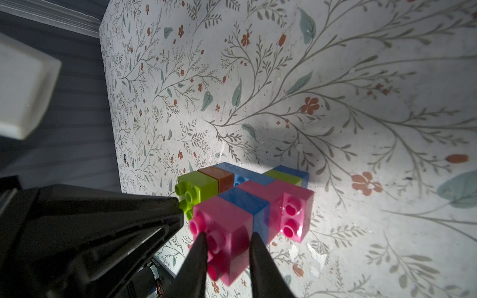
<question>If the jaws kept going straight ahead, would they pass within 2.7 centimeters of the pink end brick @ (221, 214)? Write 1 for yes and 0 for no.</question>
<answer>1</answer>
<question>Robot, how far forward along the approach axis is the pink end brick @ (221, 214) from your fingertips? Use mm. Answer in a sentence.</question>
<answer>Measured along the approach axis, the fingertips are short of the pink end brick @ (221, 214) by 5 millimeters.</answer>
